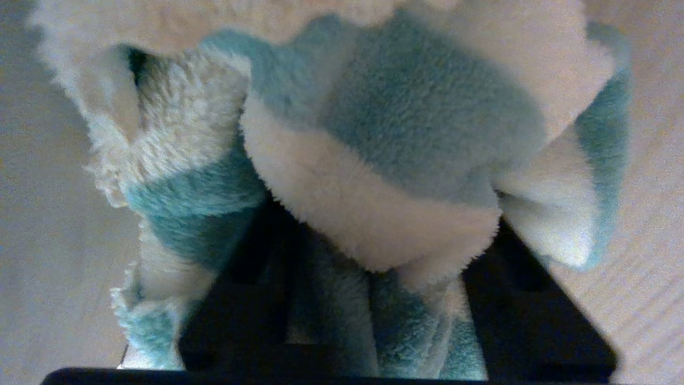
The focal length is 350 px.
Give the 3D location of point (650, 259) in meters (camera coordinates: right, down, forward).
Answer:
(0.150, 0.031, 0.169)

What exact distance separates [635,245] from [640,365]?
7.5cm

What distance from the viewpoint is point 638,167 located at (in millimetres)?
155

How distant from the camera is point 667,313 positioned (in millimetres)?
178

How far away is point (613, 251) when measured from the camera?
169 mm

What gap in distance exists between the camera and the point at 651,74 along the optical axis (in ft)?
0.468

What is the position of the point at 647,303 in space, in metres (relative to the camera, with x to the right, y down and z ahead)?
(0.156, 0.055, 0.177)

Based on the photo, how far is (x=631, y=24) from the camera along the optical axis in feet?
0.447

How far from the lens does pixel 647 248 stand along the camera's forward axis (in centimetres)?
16.8

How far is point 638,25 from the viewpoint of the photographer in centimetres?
13.6

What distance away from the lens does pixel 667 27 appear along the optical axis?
5.38 inches

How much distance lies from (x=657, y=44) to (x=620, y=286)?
0.113 m

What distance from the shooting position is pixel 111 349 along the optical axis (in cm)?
19.2

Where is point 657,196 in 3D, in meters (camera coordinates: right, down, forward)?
(0.145, 0.000, 0.159)
